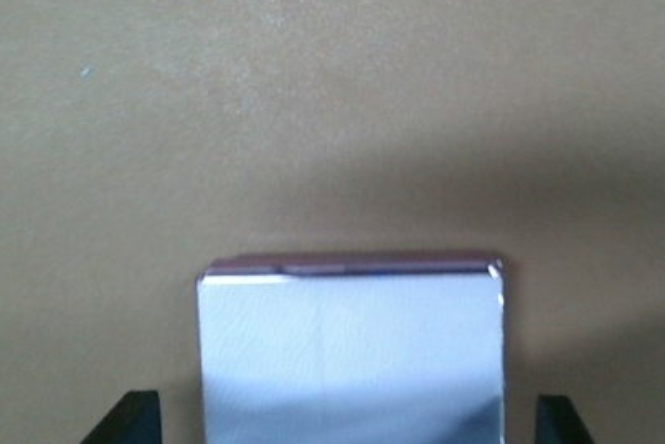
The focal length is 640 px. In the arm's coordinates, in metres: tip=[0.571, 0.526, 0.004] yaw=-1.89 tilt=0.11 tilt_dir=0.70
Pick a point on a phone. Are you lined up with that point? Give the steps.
Phone: at (353, 367)
Spot straight below the gripper: (354, 411)
Offset right in the image ≈ 0.001 m
Offset up in the image ≈ 0.015 m
Image right, in the arm's axes = (cos(yaw), sin(yaw)) = (cos(-1.89), sin(-1.89)) = (-0.314, -0.949)
Image up, in the arm's axes = (-sin(yaw), cos(yaw)) = (0.949, -0.314)
Move = offset right × image right + offset up × image up = 0.001 × (-0.314, -0.949) + 0.015 × (0.949, -0.314) = (0.014, -0.006) m
Goal = tip + move = (0.571, 0.526) + (0.014, -0.006) = (0.585, 0.520) m
Length of the move = √(0.014² + (-0.006)²) = 0.015 m
Lined up (within 0.02 m)? 0.015 < 0.02, so yes
